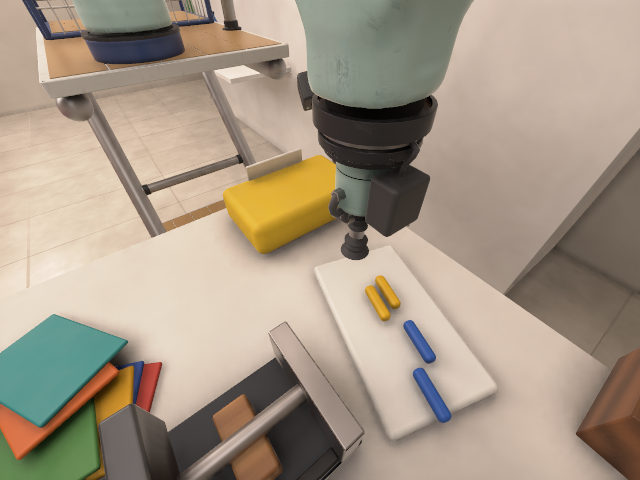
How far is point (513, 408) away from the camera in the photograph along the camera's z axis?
278mm

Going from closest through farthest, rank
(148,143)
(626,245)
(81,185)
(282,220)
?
(282,220), (626,245), (81,185), (148,143)

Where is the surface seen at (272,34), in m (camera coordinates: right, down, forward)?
(-0.294, -1.272, 1.700)

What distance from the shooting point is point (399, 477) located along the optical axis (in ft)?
0.793

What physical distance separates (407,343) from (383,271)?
0.104 meters

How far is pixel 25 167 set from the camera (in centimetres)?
213.2

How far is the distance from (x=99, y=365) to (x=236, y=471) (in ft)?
0.620

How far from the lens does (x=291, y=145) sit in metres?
2.116

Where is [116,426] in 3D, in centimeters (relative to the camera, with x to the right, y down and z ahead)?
(-13.2, 12.1, 17.8)

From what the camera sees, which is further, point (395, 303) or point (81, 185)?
point (81, 185)

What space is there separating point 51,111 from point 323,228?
4.041 metres

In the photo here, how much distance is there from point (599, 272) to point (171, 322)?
187.9 centimetres

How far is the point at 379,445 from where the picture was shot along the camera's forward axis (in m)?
0.258

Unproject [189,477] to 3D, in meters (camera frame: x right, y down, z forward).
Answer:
(-0.091, 0.165, 0.191)

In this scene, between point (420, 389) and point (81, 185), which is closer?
point (420, 389)

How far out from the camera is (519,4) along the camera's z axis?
74.3cm

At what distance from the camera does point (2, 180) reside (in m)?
2.005

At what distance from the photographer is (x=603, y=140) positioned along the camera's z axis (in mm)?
725

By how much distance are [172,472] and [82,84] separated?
0.587 meters

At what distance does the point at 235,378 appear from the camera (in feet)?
0.986

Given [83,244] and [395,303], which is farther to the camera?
[83,244]

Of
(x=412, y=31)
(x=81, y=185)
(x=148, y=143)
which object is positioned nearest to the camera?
(x=412, y=31)

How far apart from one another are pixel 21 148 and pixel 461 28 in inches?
132.09
